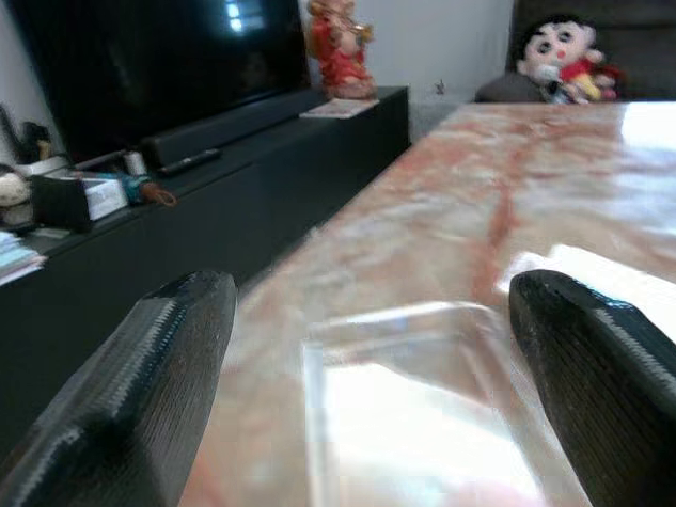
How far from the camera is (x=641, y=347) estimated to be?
6.3cm

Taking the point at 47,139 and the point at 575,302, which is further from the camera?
the point at 47,139

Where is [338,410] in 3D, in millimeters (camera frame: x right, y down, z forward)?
(0, 78, 215)

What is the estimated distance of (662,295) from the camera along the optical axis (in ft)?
0.785

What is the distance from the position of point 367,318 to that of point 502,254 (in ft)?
0.408

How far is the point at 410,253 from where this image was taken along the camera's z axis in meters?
0.343

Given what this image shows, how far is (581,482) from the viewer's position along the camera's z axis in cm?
7.5

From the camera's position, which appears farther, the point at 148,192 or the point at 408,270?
the point at 148,192

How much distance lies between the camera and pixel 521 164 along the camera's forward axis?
490 millimetres

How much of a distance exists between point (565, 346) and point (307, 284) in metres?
0.251

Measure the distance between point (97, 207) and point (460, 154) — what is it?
2.319ft

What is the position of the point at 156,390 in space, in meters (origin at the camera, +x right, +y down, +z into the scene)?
(-0.026, 0.019, 0.061)

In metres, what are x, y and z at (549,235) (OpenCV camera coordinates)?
(0.169, -0.015, 0.343)

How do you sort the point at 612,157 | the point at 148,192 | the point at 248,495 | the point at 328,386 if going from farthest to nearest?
the point at 148,192 → the point at 612,157 → the point at 328,386 → the point at 248,495

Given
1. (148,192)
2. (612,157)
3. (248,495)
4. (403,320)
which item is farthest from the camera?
(148,192)

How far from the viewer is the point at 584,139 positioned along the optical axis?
0.551 metres

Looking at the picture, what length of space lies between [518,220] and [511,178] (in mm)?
104

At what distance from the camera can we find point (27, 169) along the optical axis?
97.3cm

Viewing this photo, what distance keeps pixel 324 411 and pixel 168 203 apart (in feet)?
2.618

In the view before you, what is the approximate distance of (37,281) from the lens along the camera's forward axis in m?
0.764

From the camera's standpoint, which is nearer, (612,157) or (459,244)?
(459,244)

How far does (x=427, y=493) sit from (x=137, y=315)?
15.1 centimetres

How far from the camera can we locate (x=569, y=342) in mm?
75
